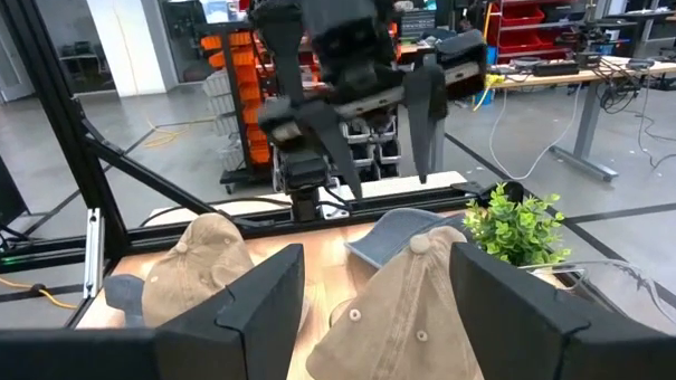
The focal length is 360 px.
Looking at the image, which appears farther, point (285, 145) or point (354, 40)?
point (285, 145)

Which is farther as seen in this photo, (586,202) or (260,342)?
(586,202)

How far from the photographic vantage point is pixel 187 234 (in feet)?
1.742

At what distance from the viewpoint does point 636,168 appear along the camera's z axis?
2.757 m

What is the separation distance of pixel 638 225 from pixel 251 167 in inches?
101.88

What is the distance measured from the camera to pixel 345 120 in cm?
30.8

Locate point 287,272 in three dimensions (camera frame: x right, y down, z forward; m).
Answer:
(-0.012, 0.019, 0.082)

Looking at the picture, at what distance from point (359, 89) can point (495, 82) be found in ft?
7.446

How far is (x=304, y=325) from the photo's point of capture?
0.497m

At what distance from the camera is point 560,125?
3.767 meters

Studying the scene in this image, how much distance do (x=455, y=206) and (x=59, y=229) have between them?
2784 mm

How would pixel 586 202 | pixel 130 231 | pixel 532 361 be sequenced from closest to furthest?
pixel 532 361, pixel 130 231, pixel 586 202

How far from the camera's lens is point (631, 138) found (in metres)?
3.296

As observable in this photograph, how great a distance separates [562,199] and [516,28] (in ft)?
10.158

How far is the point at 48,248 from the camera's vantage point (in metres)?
0.705

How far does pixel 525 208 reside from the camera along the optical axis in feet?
1.427

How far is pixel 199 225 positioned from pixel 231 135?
245.1cm

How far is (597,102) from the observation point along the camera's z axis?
2.604 meters

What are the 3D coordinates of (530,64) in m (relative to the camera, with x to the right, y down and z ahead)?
(1.337, -0.875, 2.468)

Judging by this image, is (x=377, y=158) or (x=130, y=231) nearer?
(x=130, y=231)

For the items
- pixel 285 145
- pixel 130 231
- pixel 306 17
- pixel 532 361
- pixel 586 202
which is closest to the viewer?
pixel 532 361

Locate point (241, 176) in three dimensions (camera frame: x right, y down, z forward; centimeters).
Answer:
(-75.6, -11.0, 282.2)

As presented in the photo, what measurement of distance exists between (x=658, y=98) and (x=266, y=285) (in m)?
5.737
